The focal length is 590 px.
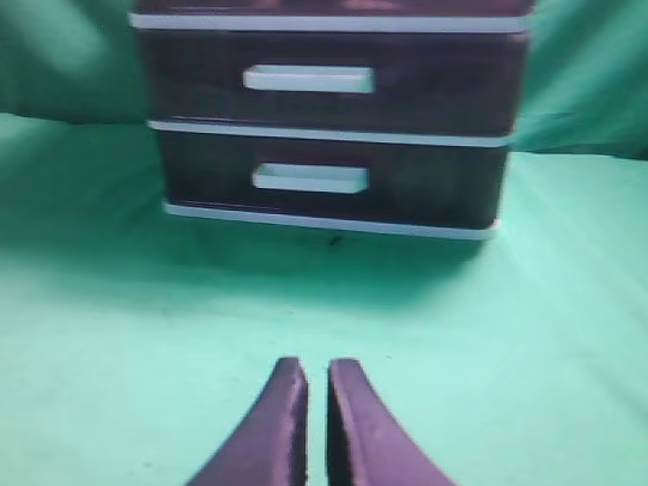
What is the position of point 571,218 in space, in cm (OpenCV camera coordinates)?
(23.2, -2.3, 55.5)

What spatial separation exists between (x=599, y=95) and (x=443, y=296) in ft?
1.08

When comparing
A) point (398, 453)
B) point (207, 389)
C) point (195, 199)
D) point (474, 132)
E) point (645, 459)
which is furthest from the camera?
point (195, 199)

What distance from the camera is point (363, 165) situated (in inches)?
20.01

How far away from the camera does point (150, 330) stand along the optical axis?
17.79 inches

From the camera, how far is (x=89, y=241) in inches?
22.07

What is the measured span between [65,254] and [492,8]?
0.42 metres

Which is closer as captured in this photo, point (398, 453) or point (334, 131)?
point (398, 453)

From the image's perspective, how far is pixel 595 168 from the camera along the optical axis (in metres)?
0.63

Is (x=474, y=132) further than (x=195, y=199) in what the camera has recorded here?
No

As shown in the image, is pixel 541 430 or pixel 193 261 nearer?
pixel 541 430

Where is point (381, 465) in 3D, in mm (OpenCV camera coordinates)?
(8, 29, 79)

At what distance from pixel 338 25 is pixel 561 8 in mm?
281

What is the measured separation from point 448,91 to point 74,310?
0.34 m

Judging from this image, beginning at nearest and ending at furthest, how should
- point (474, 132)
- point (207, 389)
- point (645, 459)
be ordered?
point (645, 459) < point (207, 389) < point (474, 132)

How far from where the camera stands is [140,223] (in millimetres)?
583

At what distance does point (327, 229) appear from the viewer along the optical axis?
21.90 inches

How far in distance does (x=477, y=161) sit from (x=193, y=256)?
0.856 ft

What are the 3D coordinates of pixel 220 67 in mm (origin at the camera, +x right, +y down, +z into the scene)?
(-87, -148, 491)

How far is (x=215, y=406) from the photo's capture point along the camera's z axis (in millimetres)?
390

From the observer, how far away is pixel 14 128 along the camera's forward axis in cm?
80.2

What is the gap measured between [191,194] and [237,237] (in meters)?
0.07

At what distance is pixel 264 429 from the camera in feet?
0.29
